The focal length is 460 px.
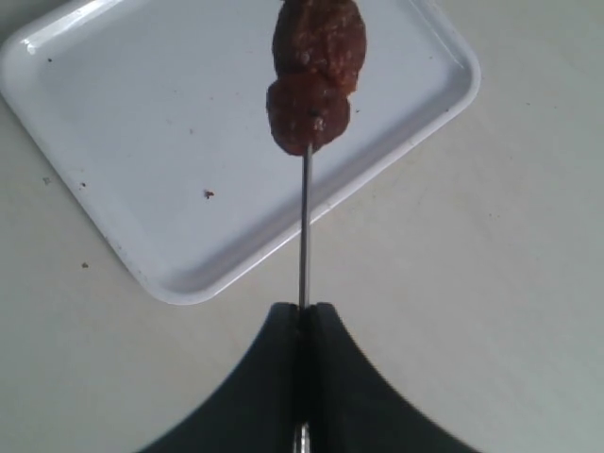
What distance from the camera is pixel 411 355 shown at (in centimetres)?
28.7

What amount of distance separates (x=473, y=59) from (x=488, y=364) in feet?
0.661

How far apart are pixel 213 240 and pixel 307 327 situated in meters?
0.188

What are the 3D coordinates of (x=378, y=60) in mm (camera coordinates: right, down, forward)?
(53, -101, 317)

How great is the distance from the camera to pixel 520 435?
0.943 ft

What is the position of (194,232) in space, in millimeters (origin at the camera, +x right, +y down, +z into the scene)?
(-64, 14, 282)

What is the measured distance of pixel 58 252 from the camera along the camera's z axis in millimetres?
270

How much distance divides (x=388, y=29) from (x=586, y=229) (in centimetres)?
19.1

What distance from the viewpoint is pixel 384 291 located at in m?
0.291

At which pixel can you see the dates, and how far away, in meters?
(315, 70), 0.106 meters

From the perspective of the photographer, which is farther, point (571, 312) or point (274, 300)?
point (571, 312)

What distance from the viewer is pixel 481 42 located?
12.99 inches

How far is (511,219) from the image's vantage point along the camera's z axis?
1.020 feet

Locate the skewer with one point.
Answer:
(304,226)

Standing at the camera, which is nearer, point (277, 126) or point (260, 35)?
point (277, 126)

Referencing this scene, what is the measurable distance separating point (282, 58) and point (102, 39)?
23.3 centimetres

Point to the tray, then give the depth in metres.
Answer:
[142, 123], 0.289 metres

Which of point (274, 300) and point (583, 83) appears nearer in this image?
point (274, 300)

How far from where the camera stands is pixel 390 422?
0.068 meters

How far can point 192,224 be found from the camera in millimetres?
283
